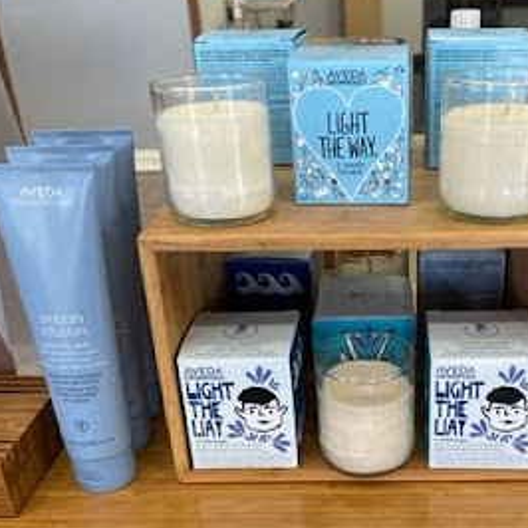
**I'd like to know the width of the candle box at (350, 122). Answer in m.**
0.072m or so.

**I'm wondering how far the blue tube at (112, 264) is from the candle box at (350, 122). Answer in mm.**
177mm

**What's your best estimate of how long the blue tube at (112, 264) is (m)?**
I make the blue tube at (112, 264) about 0.194m.

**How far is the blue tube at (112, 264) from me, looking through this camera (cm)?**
Roughly 70.7cm from the viewpoint.

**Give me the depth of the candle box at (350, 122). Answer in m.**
It's 0.682m away.

